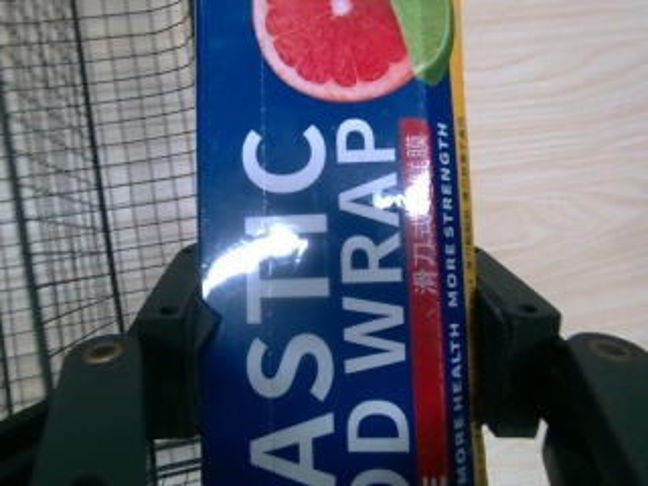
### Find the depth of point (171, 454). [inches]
I'd estimate 11.3 in.

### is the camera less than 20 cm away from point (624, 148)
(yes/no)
no

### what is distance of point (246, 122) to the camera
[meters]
0.080 m or so.

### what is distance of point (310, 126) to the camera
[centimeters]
I'd estimate 8.1 cm.

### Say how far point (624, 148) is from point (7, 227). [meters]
Straight line: 0.466 m.

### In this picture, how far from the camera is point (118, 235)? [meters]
0.283 m from the camera.

